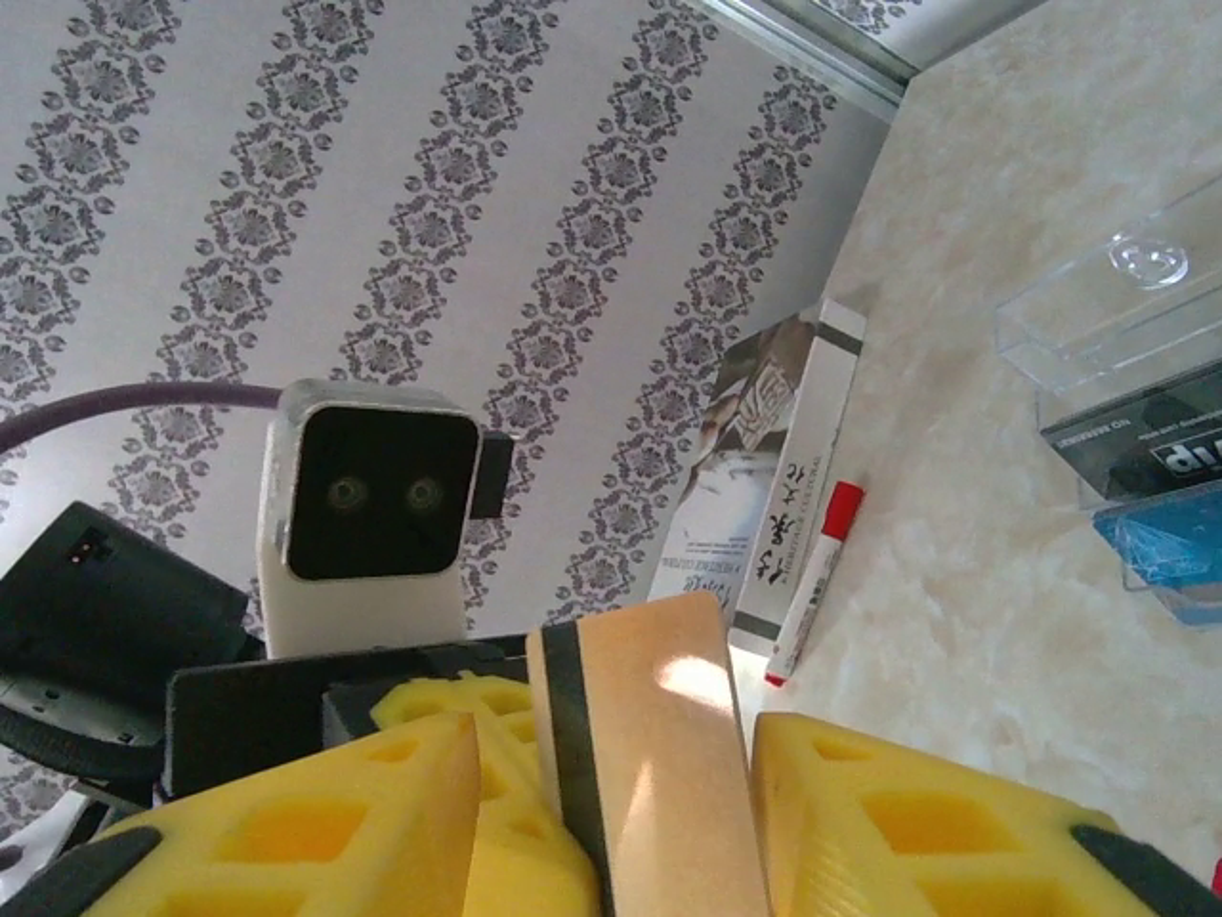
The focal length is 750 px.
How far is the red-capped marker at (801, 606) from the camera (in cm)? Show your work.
Real size ≈ 14.6 cm
Endpoints: (771, 684), (852, 482)
Size in pixels = √((852 - 771)² + (684 - 482)²) = 218 px
Depth = focal length · real size / size in pixels = 750 · 14.6 / 218 = 50.2 cm
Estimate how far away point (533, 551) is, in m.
0.722
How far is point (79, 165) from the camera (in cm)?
59.3
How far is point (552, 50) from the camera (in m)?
0.658
